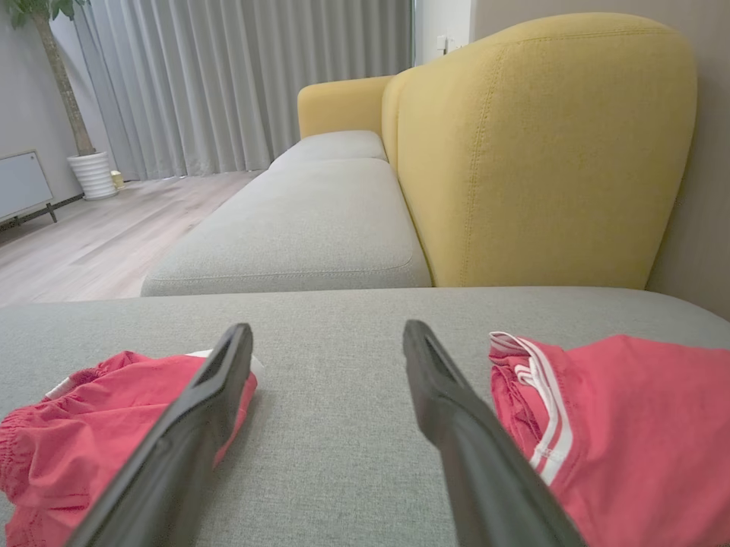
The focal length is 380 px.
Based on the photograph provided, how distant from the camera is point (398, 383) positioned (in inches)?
12.61

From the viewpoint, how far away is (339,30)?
132.25 inches

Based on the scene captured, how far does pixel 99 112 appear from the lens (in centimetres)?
344.5

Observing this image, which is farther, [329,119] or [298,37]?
[298,37]

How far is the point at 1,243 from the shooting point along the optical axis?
209.4 centimetres

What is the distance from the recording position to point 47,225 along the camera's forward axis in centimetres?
243.1

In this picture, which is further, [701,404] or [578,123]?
[578,123]

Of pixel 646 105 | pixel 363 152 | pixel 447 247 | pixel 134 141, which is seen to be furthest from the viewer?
pixel 134 141

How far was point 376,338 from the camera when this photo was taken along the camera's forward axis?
382 millimetres

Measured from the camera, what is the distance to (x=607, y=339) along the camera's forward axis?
329mm

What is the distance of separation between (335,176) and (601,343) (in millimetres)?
986

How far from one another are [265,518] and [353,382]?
130mm

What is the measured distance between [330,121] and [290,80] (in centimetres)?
105.8

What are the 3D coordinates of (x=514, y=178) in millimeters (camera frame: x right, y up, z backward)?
(200, 128, -543)

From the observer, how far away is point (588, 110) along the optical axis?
50.7cm

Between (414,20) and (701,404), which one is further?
(414,20)

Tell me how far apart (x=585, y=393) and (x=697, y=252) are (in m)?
0.415

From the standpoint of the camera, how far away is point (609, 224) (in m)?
0.566

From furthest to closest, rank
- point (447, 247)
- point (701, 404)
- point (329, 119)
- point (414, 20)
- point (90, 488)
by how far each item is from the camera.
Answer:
point (414, 20)
point (329, 119)
point (447, 247)
point (701, 404)
point (90, 488)

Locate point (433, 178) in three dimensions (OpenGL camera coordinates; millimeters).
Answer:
(126, 179, -741)

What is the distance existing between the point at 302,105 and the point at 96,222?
1.661m

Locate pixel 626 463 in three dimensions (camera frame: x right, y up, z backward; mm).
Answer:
(153, -111, -224)

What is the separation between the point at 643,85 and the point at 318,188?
2.408 ft
